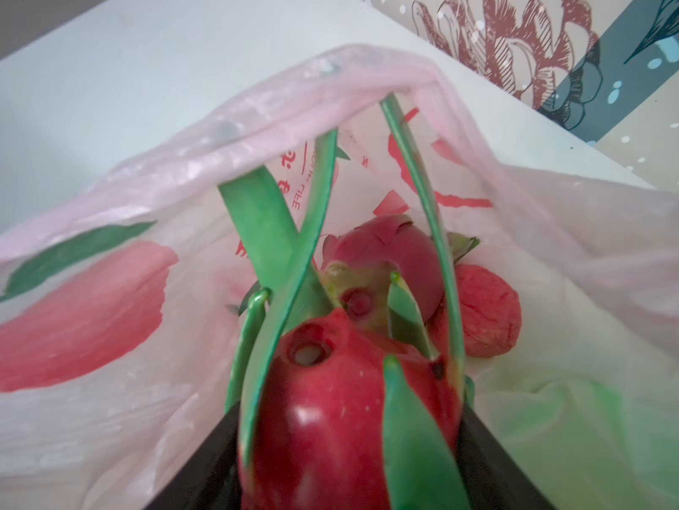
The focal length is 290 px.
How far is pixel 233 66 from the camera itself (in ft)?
1.107

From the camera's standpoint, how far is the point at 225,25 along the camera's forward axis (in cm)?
35.7

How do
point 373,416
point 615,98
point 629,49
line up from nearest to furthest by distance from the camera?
point 373,416, point 629,49, point 615,98

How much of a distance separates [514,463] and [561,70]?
451 millimetres

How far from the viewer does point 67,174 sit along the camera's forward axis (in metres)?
0.272

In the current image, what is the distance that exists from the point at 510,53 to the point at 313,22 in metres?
0.263

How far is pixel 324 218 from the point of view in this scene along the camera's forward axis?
72mm

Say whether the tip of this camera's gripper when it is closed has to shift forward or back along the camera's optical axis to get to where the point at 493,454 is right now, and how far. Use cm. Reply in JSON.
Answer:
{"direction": "back", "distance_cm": 2.6}

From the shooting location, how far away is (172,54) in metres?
0.333

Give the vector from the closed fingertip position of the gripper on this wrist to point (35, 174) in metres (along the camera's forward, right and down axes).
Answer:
(0.174, -0.278, -0.118)

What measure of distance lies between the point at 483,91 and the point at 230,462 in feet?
1.490

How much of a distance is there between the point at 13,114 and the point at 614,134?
0.680 m

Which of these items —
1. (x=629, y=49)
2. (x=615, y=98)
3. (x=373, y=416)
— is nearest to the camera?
(x=373, y=416)

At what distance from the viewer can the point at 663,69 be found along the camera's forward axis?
0.966ft

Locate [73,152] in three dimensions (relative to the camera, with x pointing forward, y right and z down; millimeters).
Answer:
(280, -252, -91)

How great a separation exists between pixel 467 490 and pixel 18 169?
1.309 feet

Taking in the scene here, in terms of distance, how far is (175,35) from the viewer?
1.121 feet

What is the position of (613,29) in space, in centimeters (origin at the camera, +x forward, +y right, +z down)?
(29.5, 30.0, -23.1)

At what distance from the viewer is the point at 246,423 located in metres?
0.072

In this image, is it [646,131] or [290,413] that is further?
[646,131]

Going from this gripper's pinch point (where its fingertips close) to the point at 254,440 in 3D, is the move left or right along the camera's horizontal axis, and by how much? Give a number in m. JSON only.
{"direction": "left", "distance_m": 0.025}

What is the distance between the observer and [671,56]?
0.936 ft

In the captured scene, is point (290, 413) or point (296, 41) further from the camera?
point (296, 41)

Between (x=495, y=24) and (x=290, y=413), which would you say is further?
(x=495, y=24)

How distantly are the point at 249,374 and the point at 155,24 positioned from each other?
43.7cm

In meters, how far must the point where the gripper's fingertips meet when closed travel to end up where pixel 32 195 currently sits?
0.335

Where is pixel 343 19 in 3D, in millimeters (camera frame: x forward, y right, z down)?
(386, 6, -301)
